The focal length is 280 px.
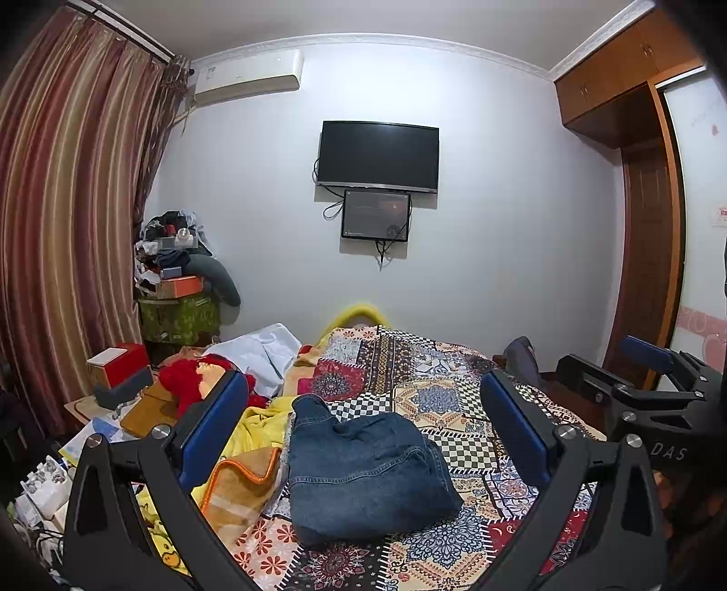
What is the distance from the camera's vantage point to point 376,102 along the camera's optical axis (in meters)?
1.543

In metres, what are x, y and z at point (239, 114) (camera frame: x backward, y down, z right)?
(-1.582, -1.307, -0.914)

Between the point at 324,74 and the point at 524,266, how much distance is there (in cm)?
194.9

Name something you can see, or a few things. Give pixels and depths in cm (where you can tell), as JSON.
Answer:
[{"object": "jeans", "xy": [364, 468], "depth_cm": 37.8}, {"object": "yellow blanket", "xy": [261, 429], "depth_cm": 52.7}, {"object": "patchwork bedspread", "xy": [455, 400], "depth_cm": 63.3}, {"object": "wardrobe", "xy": [698, 174]}]

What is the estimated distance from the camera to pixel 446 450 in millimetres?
479

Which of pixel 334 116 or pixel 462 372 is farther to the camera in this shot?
pixel 334 116

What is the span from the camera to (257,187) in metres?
1.680

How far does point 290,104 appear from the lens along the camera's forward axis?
5.131ft

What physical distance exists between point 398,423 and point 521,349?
157.3 centimetres

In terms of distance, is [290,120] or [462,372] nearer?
[462,372]

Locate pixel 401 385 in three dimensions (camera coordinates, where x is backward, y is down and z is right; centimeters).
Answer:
(-74.5, 25.6, 10.2)

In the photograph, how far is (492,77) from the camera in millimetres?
1449

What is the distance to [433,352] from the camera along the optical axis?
101.2 centimetres

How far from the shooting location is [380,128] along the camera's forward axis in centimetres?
152.6

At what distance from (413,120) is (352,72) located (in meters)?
0.575

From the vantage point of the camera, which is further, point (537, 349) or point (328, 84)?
point (537, 349)

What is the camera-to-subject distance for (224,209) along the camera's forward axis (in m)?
1.710

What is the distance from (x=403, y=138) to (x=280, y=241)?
1024 millimetres
